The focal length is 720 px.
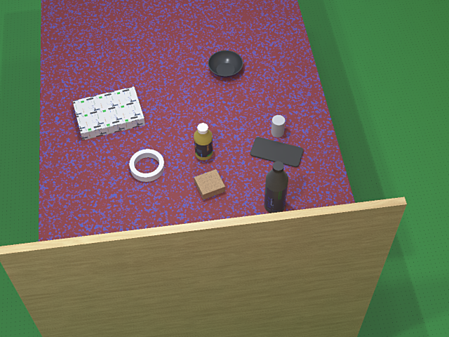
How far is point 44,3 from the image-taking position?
2.575m

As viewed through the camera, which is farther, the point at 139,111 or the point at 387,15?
the point at 387,15

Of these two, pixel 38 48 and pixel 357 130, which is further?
pixel 38 48

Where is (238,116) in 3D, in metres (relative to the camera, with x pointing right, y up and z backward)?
(0.045, 0.162, -2.272)

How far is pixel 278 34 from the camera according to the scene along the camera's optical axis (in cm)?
247.8

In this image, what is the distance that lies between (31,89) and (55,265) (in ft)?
5.410

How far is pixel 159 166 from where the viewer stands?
2.137 m

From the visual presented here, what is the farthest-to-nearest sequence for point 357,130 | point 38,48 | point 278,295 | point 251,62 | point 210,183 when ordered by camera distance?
1. point 38,48
2. point 357,130
3. point 251,62
4. point 210,183
5. point 278,295

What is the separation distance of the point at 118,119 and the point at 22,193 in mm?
807

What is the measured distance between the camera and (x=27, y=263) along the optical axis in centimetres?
163.9

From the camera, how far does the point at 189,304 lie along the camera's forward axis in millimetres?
1936

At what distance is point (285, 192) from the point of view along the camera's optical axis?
78.38 inches

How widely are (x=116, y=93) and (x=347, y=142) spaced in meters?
1.095

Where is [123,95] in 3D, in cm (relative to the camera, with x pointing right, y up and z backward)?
(-31.8, 23.2, -228.3)

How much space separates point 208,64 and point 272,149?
1.262ft

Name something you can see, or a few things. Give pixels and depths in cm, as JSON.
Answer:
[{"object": "phone", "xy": [276, 152], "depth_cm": 218.3}, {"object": "bottle", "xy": [276, 189], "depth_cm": 196.1}]

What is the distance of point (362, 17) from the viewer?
3382mm

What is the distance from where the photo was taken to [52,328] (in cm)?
194.4
